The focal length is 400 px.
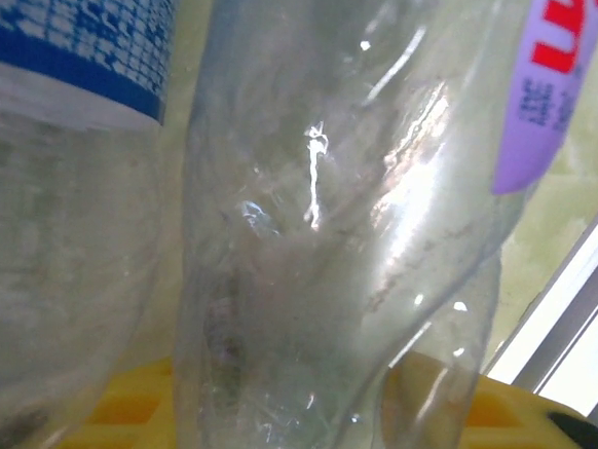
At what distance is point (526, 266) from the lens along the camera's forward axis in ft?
0.377

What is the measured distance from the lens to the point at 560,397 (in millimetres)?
123

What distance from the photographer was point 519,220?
0.111 m

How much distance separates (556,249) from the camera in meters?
0.115

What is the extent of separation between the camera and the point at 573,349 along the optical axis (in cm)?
12.1

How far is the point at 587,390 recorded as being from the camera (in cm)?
12.4

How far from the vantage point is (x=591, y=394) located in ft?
0.409

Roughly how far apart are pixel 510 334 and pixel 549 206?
3.8 cm

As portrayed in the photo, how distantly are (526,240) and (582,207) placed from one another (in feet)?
0.061

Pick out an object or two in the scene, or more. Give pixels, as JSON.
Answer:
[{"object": "blue-labelled bottle", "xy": [54, 178]}]

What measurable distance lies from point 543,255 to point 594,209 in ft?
0.064

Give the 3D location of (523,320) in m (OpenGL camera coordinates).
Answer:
(0.064, -0.027, -0.117)

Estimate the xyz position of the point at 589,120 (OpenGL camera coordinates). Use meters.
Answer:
(0.079, 0.028, -0.110)

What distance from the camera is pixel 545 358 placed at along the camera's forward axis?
12.0 cm
